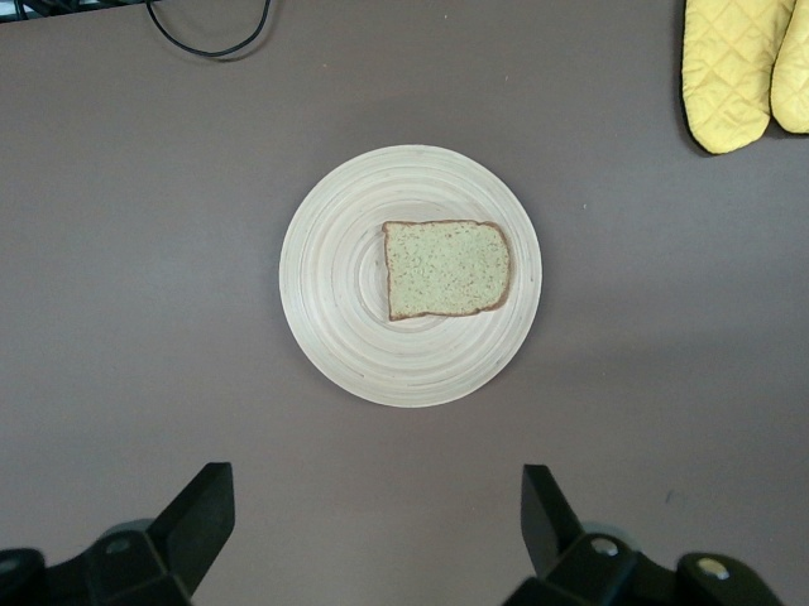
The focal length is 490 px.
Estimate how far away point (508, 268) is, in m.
0.559
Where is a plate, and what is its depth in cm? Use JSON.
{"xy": [341, 304], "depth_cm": 59.2}
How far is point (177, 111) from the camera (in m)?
0.599
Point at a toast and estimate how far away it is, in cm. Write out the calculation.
Position in the image: (448, 269)
Edge pixels: (387, 271), (510, 264)
Size in the image = sqrt((510 - 387)**2 + (271 - 264)**2) = 123 px
True size ~ 14.2 cm
Distance = focal length * true size / size in the image = 490 * 14.2 / 123 = 56.6 cm
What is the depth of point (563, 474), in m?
0.618
